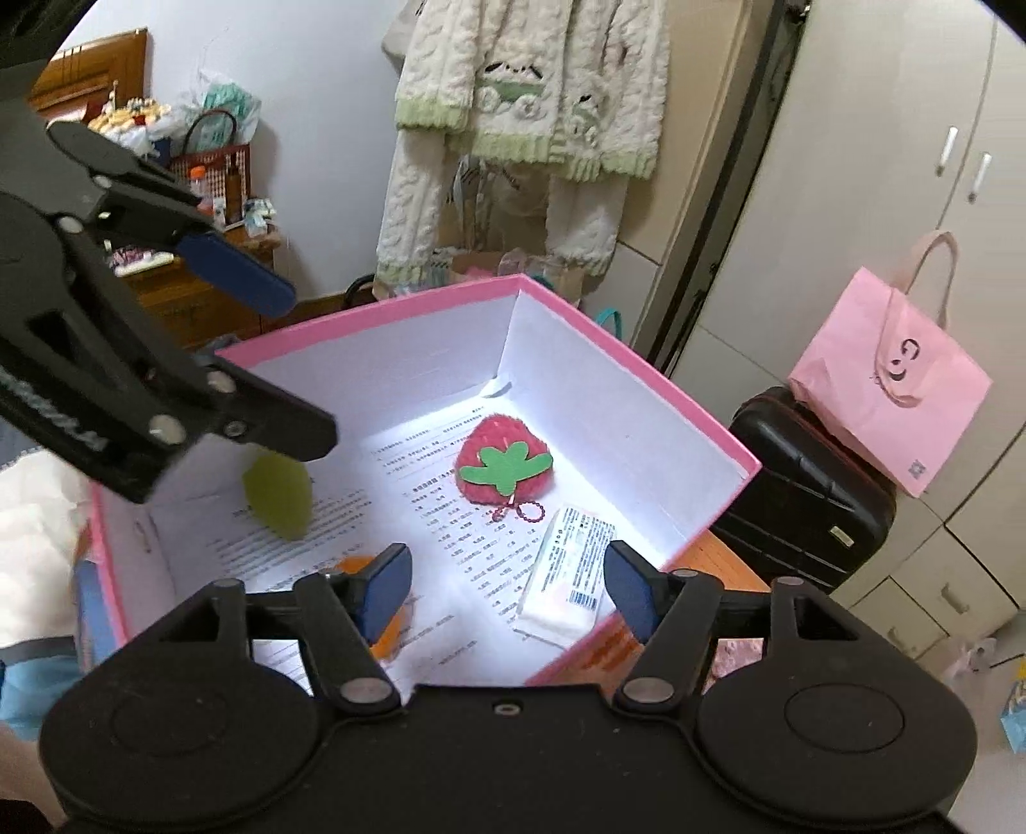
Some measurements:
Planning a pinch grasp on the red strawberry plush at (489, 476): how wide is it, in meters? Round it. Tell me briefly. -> The span of the red strawberry plush at (489, 476) from edge to edge is 0.06 m.
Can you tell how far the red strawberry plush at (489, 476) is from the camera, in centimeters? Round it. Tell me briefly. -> The estimated depth of the red strawberry plush at (489, 476) from the camera is 30 cm.
